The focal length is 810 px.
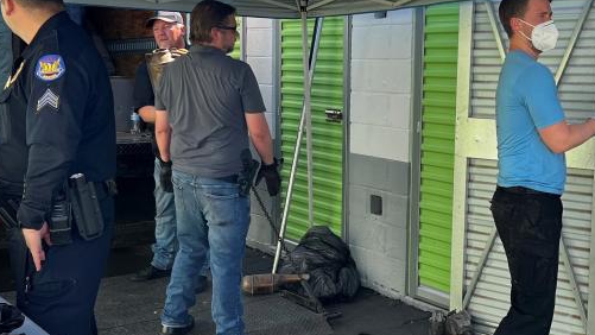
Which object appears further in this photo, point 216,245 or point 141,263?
point 141,263

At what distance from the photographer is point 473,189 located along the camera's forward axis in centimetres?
499

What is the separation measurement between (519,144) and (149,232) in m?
5.37

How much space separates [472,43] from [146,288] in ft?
10.3

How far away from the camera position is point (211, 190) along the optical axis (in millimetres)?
4521

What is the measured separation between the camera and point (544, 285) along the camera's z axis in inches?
142

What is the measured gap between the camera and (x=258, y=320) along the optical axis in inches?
215

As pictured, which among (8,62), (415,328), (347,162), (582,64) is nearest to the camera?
(582,64)

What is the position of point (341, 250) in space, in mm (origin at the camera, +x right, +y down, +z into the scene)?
(339, 631, 6185)

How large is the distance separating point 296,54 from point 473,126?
2416 mm

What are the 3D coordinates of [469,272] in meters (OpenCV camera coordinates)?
(1.10, 0.67, 5.08)

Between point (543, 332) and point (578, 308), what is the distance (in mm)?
824

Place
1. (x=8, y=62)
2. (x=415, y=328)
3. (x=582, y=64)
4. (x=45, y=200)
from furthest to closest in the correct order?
(x=8, y=62) → (x=415, y=328) → (x=582, y=64) → (x=45, y=200)

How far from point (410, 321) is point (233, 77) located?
2100mm

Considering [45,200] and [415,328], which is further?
[415,328]

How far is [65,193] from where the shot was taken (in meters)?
3.05

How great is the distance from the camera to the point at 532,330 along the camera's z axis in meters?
3.66

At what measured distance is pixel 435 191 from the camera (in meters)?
5.45

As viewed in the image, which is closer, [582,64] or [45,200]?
[45,200]

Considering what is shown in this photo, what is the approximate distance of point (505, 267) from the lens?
4.85m

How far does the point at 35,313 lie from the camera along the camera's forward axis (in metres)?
3.10

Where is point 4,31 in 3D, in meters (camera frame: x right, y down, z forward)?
(-2.61, -1.22, 7.60)

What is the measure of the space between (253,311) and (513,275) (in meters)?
2.42
